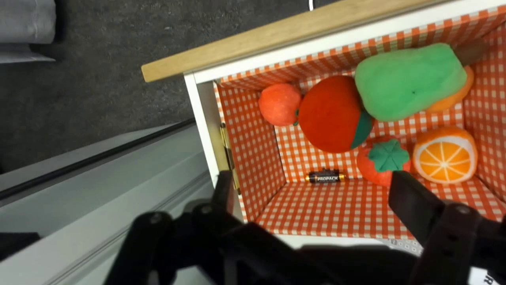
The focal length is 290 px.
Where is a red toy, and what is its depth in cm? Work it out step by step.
Position in the image: (330, 114)
Opposite edges: (317, 83), (350, 150)
Span in the image = sqrt((350 - 317)**2 + (150 - 83)**2) = 75 px
Real span ~ 7.7 cm
Distance from the camera = focal length * real span / span in the image = 290 * 7.7 / 75 = 29.8 cm
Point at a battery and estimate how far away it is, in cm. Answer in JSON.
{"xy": [325, 176], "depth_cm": 37.9}
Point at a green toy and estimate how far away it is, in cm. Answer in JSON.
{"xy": [411, 81], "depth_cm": 23.4}
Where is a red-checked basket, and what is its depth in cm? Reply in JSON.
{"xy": [253, 150], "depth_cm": 36.0}
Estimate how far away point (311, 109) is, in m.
0.305
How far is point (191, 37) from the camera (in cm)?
123.4
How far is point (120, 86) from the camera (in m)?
1.467
